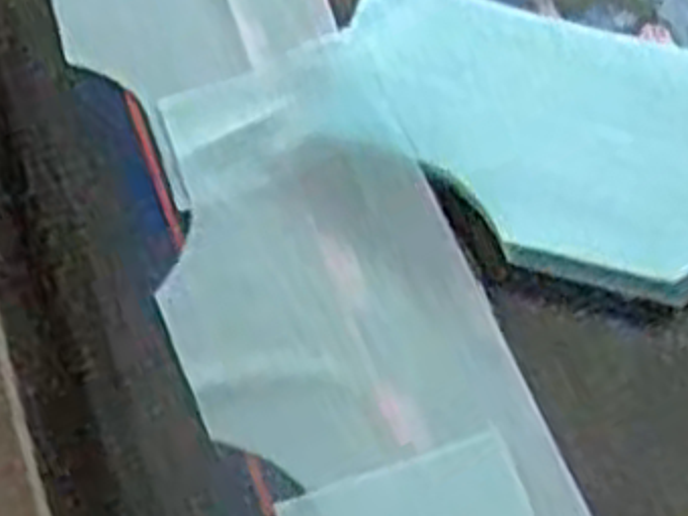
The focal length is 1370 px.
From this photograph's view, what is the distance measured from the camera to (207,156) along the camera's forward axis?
0.675m

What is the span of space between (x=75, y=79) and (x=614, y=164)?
0.276 m

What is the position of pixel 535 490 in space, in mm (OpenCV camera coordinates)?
(82, 100, 585)

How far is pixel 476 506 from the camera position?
0.580 m

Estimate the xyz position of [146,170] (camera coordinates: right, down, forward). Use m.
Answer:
(-0.096, -0.042, 0.673)

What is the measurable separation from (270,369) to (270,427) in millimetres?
28

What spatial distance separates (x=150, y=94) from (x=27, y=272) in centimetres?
11.1

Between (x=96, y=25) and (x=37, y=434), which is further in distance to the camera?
(x=96, y=25)

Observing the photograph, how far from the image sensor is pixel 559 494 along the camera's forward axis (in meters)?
0.587

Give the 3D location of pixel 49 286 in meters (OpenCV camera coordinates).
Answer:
(-0.139, 0.014, 0.654)

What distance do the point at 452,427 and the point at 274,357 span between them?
87mm

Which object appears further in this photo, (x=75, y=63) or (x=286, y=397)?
(x=75, y=63)

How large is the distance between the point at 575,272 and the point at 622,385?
60 millimetres

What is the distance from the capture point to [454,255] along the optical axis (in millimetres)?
649

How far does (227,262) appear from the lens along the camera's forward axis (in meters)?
0.646

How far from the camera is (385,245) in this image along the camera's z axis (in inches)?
25.57

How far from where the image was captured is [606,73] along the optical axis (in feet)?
2.296

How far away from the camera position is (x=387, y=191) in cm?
66.3

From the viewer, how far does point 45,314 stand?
0.650m

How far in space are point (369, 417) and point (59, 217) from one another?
185 mm
